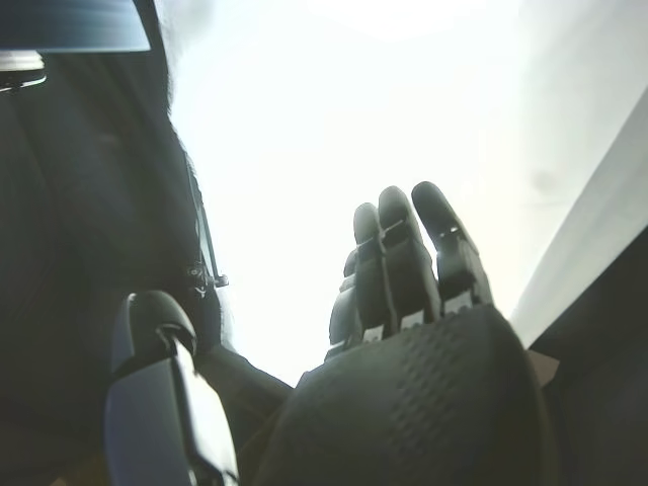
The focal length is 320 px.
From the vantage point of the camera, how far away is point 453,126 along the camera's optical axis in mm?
279

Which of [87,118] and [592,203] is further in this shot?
[87,118]

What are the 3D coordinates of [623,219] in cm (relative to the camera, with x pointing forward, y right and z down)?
(24.0, 21.7, -2.1)

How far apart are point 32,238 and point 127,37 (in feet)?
1.706

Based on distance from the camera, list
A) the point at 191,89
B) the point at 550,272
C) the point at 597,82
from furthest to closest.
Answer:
the point at 191,89 → the point at 550,272 → the point at 597,82

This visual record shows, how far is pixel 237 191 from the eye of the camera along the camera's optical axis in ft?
1.559

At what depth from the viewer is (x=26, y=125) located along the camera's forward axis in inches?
17.69

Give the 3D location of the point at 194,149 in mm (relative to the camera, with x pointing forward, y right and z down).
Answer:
(478, -228, -148)

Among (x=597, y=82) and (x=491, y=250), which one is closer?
(x=597, y=82)

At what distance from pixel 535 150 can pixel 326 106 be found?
0.206 m

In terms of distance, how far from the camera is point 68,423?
631mm

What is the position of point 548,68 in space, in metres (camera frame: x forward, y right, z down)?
(0.224, 0.148, -0.130)

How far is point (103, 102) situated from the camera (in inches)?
17.72

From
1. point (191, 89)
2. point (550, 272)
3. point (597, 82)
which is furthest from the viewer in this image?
point (191, 89)

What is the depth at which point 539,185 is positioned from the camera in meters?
0.262

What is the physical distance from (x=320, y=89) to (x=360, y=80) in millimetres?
50

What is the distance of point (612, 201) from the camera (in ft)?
0.783

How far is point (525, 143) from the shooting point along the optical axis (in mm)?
254

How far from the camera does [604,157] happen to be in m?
0.228

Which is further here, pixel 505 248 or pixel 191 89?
pixel 191 89

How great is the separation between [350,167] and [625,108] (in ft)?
0.779

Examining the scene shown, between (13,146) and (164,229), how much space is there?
0.244m

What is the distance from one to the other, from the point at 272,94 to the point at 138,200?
12.40 inches
